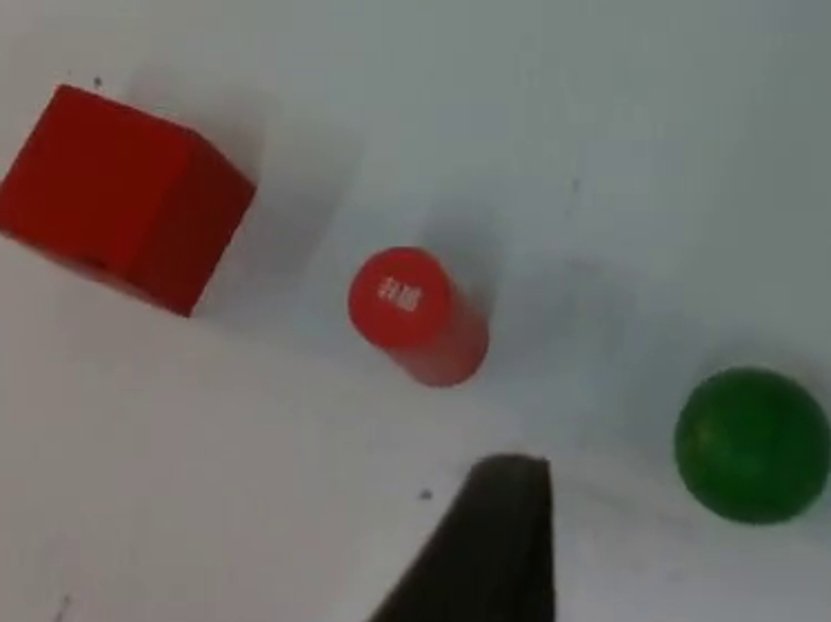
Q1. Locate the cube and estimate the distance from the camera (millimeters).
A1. (116, 198), 388 mm

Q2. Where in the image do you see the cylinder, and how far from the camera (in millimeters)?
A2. (416, 314), 360 mm

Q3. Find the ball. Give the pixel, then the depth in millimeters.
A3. (752, 443), 361 mm

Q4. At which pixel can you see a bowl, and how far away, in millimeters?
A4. Not found

